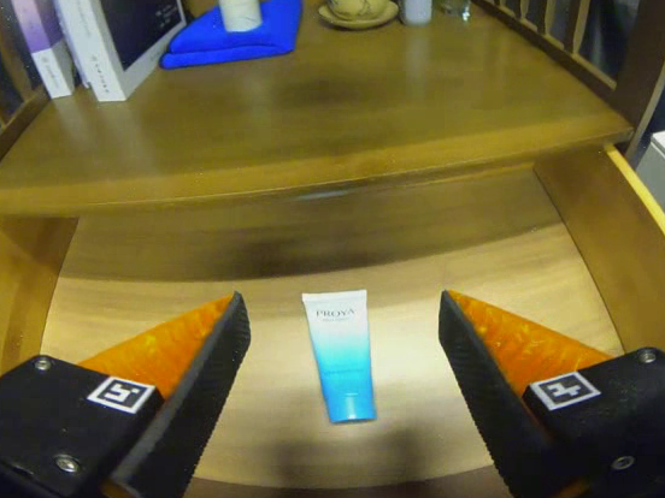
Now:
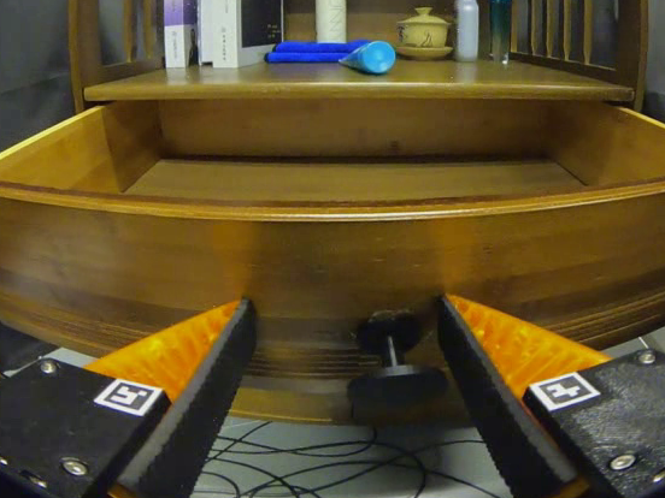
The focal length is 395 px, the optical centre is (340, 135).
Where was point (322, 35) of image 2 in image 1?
[227, 13]
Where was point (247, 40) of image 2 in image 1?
[128, 58]
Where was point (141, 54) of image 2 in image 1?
[16, 98]
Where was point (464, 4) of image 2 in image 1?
out of view
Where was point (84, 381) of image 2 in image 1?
on the gripper
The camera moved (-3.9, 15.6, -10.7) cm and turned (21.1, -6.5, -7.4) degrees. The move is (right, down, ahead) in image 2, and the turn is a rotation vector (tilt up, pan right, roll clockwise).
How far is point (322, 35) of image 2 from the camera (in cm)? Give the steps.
In image 1: (227, 13)
Lens distortion: too large to triangulate
Depth ≈ 53.5 cm
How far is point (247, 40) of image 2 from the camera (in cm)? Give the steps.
In image 1: (128, 58)
Lens distortion: too large to triangulate
Depth ≈ 46.6 cm
